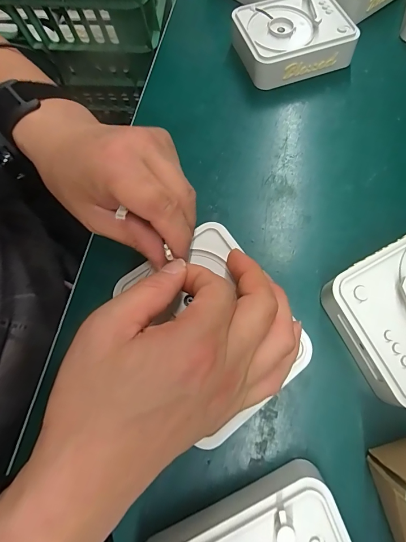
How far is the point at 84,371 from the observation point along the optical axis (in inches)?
6.86

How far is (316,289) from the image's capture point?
27.8 cm

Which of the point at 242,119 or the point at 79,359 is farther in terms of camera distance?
the point at 242,119

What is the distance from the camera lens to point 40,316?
316 mm

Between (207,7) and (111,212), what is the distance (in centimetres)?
36.6

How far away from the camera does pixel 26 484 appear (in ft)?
0.58

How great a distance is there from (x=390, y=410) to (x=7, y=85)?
36.5 cm

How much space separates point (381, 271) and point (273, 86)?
237 mm

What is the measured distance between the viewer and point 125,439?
168 millimetres

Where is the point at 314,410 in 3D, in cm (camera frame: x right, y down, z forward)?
(8.8, 9.4, 26.2)

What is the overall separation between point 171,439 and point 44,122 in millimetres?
210

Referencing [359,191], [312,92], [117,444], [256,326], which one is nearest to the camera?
[117,444]

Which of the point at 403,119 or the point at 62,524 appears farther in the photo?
the point at 403,119

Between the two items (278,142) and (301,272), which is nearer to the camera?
(301,272)

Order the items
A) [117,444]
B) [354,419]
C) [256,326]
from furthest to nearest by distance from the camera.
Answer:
[354,419] → [256,326] → [117,444]

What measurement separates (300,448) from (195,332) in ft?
0.49

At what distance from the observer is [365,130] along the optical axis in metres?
0.30

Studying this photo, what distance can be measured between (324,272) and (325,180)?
0.305 feet

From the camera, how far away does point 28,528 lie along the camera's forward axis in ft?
0.57

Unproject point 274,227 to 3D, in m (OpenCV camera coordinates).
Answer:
(0.071, -0.047, 0.294)

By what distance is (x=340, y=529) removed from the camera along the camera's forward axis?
0.21 meters

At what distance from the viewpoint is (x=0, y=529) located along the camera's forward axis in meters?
0.18

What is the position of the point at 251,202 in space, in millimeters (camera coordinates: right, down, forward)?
(51, -72, 301)
